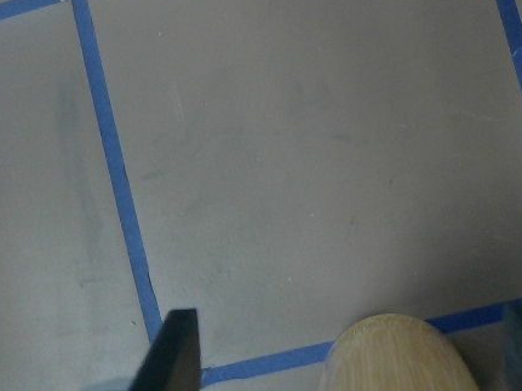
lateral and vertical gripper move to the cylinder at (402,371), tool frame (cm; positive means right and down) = [2.9, 5.7]
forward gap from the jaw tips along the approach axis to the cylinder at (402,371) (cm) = 7.4
